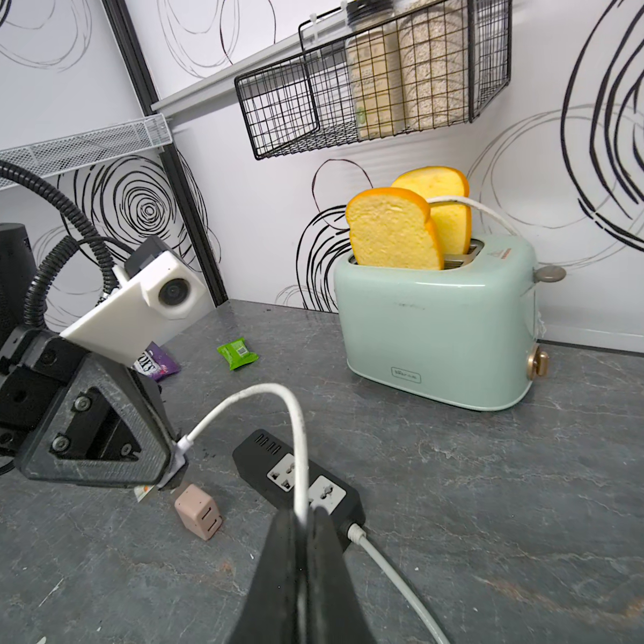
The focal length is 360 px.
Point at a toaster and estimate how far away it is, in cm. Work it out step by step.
Location: (437, 329)
Edges: (344, 340), (537, 317)
Apparent size = sqrt((537 - 344)^2 + (340 - 317)^2) = 194 px
Real size: about 22.1 cm
Depth = focal length * real size / apparent size = 360 * 22.1 / 194 = 41.0 cm
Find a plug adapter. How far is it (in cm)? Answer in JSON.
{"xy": [265, 463], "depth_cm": 39.3}
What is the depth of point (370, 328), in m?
0.447
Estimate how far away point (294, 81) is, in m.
0.529
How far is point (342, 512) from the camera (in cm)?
32.6
